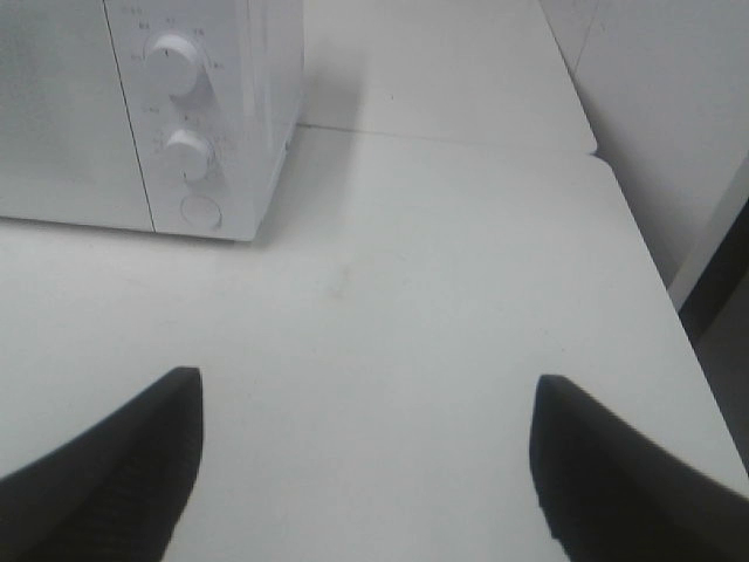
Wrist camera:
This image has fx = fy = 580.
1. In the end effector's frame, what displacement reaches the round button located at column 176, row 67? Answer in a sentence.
Move the gripper 5.2 in to the left, 2.0 in up and 13.3 in forward.
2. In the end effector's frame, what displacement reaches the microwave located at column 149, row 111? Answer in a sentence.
Move the gripper 6.6 in to the left, 0.6 in up and 14.6 in forward.
